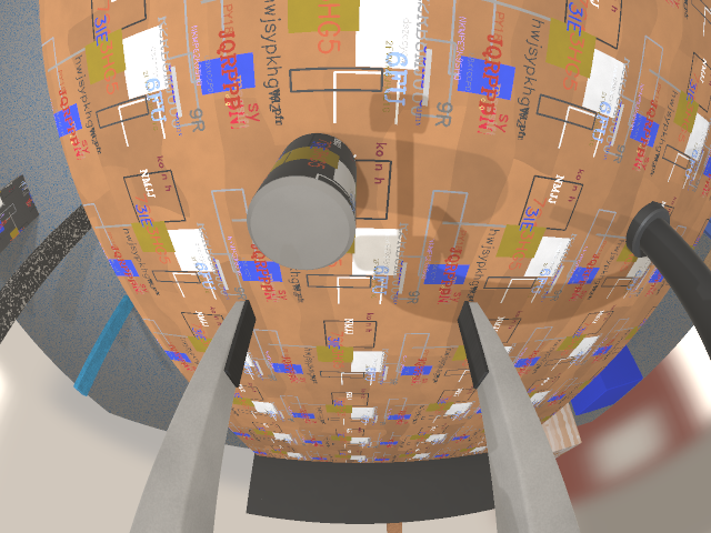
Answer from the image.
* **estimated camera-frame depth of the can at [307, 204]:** 18.0 cm
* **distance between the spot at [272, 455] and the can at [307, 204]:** 114.4 cm
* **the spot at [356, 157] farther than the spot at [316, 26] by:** 7.9 cm
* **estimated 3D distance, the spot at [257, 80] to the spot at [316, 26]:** 7.0 cm
